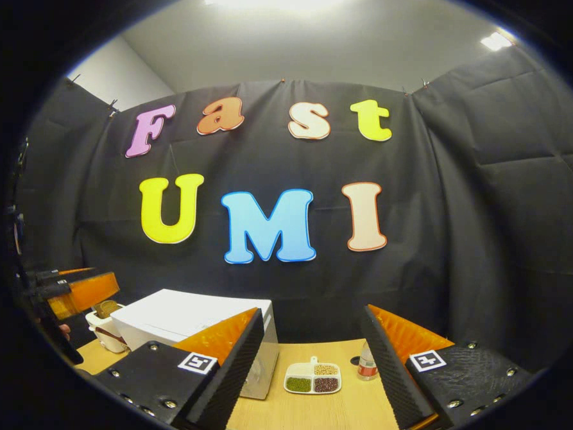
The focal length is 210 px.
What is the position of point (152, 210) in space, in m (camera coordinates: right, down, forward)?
(-0.562, -0.027, 0.720)

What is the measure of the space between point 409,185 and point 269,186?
0.559 metres

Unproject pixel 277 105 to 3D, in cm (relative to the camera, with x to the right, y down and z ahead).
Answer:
(-5.5, -55.3, 79.4)

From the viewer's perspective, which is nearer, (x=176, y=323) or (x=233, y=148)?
(x=176, y=323)

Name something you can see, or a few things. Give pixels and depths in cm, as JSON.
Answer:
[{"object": "plastic bottle", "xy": [367, 364], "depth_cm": 33.9}, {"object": "microwave oven", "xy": [188, 316], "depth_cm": 41.0}, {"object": "food tray", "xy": [314, 379], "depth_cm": 38.3}]

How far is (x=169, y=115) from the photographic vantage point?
764mm

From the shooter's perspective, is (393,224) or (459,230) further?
(393,224)

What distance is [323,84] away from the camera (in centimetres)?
81.6

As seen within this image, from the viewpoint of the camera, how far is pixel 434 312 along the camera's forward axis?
0.608 metres

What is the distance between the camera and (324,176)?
0.745 m

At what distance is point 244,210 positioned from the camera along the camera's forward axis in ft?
2.412

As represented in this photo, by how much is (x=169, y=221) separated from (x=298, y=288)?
58.2cm

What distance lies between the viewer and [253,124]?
0.779m

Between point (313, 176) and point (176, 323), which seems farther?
point (313, 176)

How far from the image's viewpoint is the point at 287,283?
70.1 centimetres

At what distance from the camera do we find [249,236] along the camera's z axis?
72.4 centimetres

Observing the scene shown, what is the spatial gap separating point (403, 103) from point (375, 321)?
111.3cm

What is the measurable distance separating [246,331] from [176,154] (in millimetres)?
874
